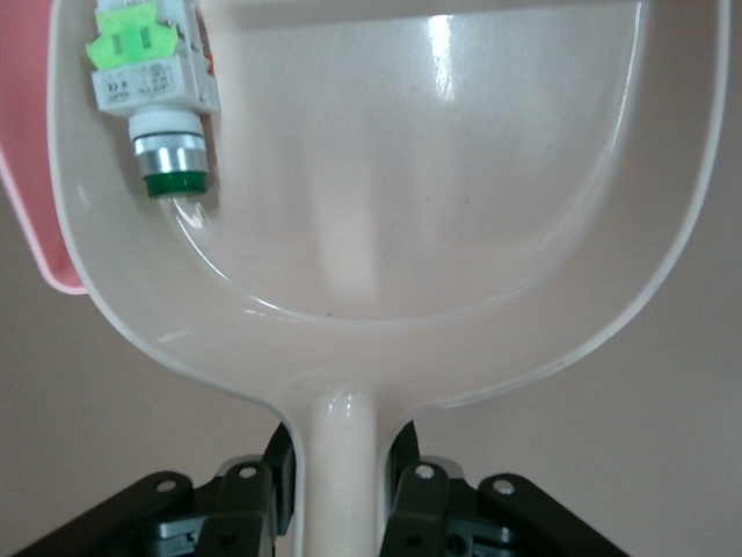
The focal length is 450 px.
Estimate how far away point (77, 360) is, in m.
0.355
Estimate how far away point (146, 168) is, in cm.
17.9
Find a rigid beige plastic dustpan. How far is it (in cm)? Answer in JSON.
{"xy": [457, 190], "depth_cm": 19.3}
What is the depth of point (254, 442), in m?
0.392
